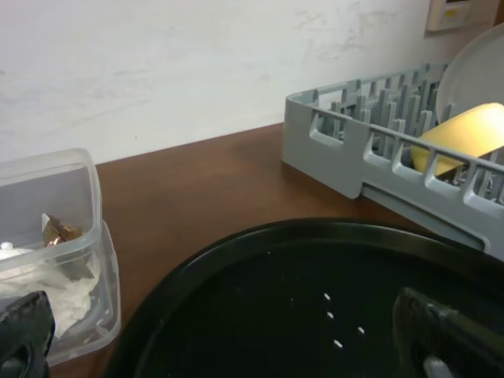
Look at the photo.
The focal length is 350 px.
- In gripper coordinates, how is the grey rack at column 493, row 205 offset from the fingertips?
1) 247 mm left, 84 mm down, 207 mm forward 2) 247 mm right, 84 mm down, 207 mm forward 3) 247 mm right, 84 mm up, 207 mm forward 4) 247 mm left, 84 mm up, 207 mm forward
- 2) 247 mm right, 84 mm down, 207 mm forward
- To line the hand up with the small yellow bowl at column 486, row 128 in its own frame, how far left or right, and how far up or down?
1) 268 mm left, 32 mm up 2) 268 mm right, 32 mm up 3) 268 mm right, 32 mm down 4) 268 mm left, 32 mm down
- 3) 268 mm right, 32 mm down
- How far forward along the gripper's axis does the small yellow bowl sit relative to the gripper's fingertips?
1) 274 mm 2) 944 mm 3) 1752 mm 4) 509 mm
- 1) 274 mm
